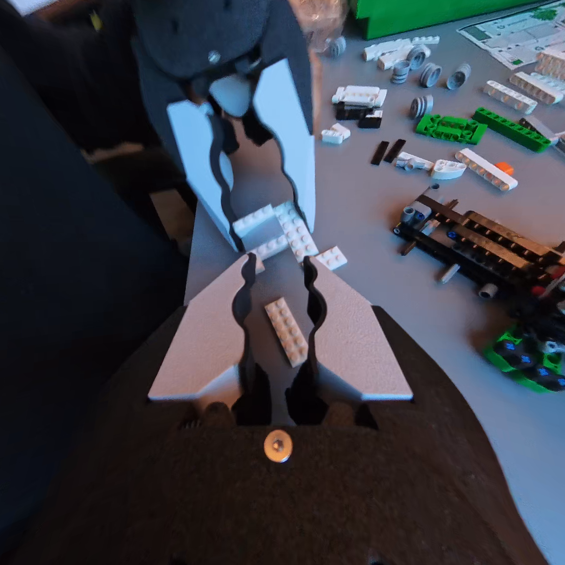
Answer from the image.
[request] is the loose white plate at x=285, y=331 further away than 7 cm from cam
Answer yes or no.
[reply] Yes
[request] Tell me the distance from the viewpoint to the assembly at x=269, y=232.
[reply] 17.4 cm
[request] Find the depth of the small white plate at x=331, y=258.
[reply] 18.9 cm
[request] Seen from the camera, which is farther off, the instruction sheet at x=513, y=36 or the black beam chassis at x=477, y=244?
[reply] The instruction sheet
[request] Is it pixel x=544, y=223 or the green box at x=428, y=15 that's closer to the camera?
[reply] Pixel x=544, y=223
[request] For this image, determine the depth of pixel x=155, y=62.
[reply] 13.3 cm
